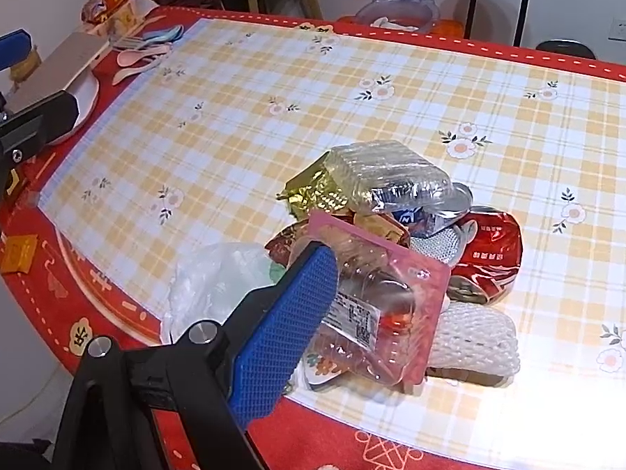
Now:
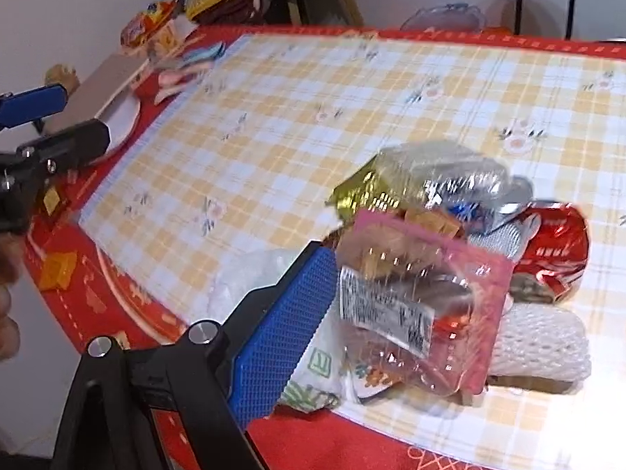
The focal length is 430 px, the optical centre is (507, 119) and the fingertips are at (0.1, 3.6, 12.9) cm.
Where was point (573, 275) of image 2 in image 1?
[506, 279]
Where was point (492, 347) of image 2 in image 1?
[431, 342]
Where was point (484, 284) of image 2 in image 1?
[425, 287]
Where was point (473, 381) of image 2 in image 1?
[414, 373]
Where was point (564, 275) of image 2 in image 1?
[497, 279]
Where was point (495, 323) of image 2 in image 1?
[434, 322]
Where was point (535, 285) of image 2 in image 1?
[471, 286]
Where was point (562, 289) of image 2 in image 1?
[495, 291]
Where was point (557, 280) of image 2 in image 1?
[491, 283]
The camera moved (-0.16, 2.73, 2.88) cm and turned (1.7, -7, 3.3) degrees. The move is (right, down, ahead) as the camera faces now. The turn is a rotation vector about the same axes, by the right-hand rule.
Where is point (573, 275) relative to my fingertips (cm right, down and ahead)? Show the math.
In image 1: (506, 279)
Lens distortion: small
Corrected for the turn = (506, 279) rotated by (-1.7, 7, -3.3) degrees = (569, 293)
Disparity in y = 293 - 275 = 18 px
Pixels from centre = 293 - 119 = 174 px
Depth = (focal length · move down - pixels from centre · move ahead) / disparity = (430 · 2.73 - 174 · 2.88) / 18 = (1173.9 - 501.12) / 18 = 672.78 / 18 = 37.4 cm
Right of the camera ≈ 6.0 cm
Down from the camera ≈ 14.4 cm
Offset = (right, down, depth) - fingertips = (6.0, 14.4, 37.4) - (0.1, 3.6, 12.9) = (5.9, 10.8, 24.5) cm
If I closed now, would that point be between the fingertips? no
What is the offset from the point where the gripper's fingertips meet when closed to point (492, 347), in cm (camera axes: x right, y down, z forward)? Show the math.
In image 1: (431, 342)
Lens distortion: too large to triangulate
Depth ≈ 28.5 cm
Right of the camera ≈ -1.1 cm
Down from the camera ≈ 16.8 cm
Offset = (right, down, depth) - fingertips = (-1.1, 16.8, 28.5) - (0.1, 3.6, 12.9) = (-1.2, 13.2, 15.6) cm
If I closed now, would that point be between the fingertips? no
